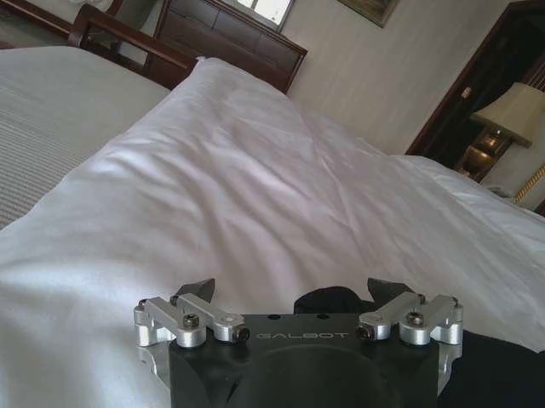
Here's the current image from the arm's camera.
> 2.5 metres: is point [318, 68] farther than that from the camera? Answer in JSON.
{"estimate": true}
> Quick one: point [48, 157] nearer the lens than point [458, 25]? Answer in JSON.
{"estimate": true}
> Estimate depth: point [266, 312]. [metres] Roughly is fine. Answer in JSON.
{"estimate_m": 0.2}
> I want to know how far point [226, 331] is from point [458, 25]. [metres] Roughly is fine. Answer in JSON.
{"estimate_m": 4.0}
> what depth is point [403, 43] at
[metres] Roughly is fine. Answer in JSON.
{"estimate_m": 3.2}
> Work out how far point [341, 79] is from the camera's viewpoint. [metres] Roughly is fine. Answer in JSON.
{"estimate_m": 3.3}
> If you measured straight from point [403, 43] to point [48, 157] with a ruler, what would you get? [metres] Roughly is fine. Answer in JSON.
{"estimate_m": 3.5}
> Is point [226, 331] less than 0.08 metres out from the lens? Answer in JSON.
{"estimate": false}
